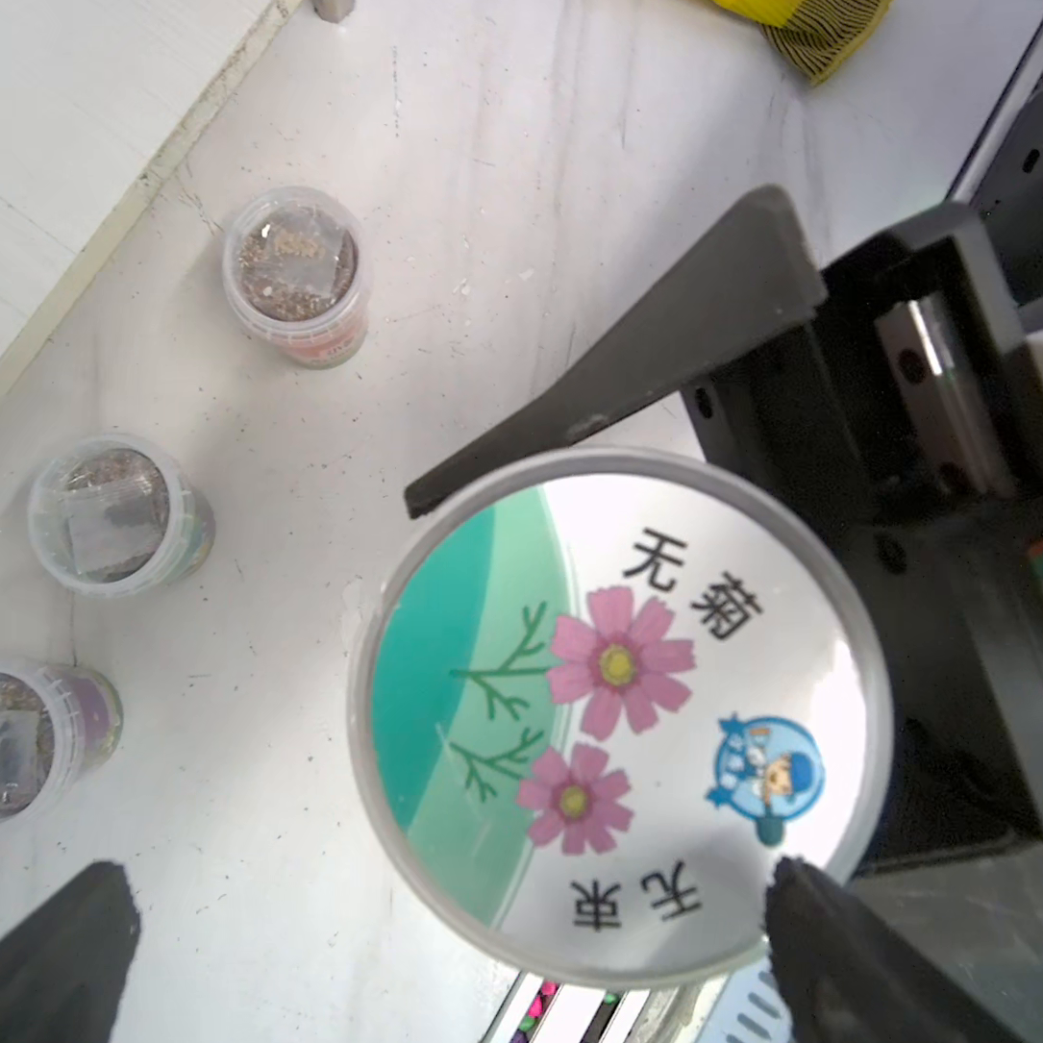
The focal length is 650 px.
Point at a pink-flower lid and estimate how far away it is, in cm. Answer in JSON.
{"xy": [618, 712], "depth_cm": 10.1}
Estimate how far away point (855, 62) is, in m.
0.39
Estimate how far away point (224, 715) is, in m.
0.34
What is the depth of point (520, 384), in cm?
36.5
